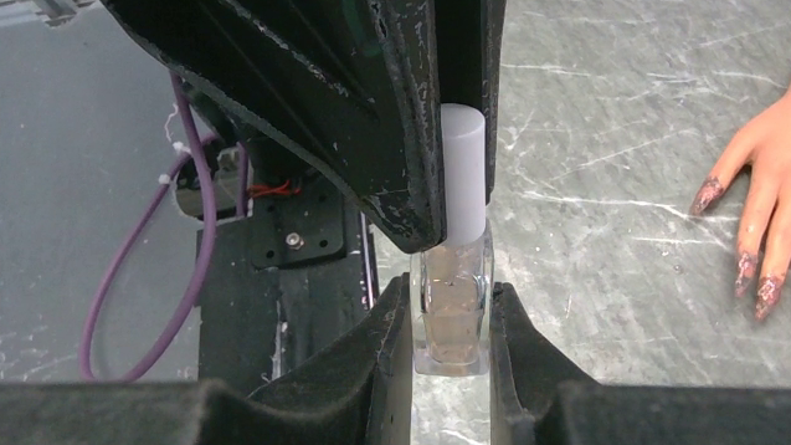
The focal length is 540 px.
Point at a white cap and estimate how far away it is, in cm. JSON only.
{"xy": [462, 122], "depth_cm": 11.4}
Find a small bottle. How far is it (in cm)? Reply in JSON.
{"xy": [451, 270], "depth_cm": 12.7}
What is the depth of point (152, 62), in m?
0.517
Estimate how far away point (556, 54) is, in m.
0.483
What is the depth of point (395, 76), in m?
0.096
